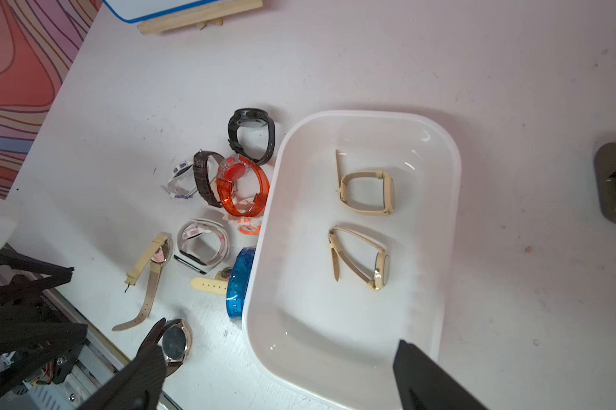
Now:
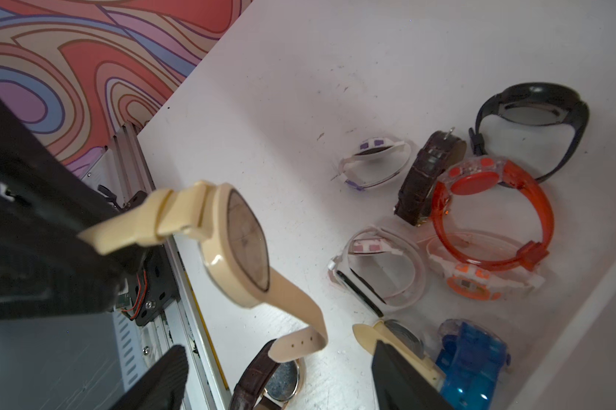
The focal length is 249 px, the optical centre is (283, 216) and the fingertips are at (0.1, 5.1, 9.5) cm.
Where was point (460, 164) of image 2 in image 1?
[220, 165]
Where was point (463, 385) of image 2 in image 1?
[237, 280]
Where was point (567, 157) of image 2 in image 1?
[272, 142]
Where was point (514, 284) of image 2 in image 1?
[261, 218]
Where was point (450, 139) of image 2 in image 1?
[204, 155]
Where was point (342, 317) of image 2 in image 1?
[185, 280]
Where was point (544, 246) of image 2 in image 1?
[264, 193]
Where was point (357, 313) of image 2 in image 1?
[192, 276]
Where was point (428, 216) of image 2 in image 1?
[221, 199]
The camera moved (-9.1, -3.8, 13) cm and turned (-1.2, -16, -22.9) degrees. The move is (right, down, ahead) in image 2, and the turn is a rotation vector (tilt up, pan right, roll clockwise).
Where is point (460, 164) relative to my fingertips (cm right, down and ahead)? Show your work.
Same point in image 1: (220, 165)
Lens distortion: small
Without the rotation = (220, 165) rotated by (1.2, 16, 22.9) degrees = (314, 154)
Parallax in x = 314 - 460 = -146 px
Pixels from centre = 314 - 283 = 31 px
Depth = (focal length * move right - pixels from centre * move ahead) / parallax = (249 * (-9.1) - 31 * 13) / (-146) = (-2265.9 - 403) / (-146) = -2668.9 / (-146) = 18.3 cm
Right of the camera ~ 13.0 cm
Down from the camera ~ -3.6 cm
From the fingertips = (right, down, depth) - fingertips = (13.0, -3.6, 18.3) - (0.1, 5.1, 9.5) = (12.9, -8.7, 8.8) cm
Between the fingers? no
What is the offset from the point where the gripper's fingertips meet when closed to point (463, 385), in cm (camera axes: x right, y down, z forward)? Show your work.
Same point in image 1: (237, 280)
Lens distortion: small
Without the rotation = (237, 280) rotated by (1.2, 16, 22.9) degrees = (286, 264)
Parallax in x = 286 - 463 = -177 px
Pixels from centre = 286 - 283 = 3 px
Depth = (focal length * move right - pixels from centre * move ahead) / parallax = (249 * (-9.1) - 3 * 13) / (-177) = (-2265.9 - 39) / (-177) = -2304.9 / (-177) = 13.0 cm
Right of the camera ~ 9.4 cm
Down from the camera ~ 8.2 cm
From the fingertips = (right, down, depth) - fingertips = (9.4, 8.2, 13.0) - (0.1, 5.1, 9.5) = (9.3, 3.1, 3.5) cm
Between the fingers? no
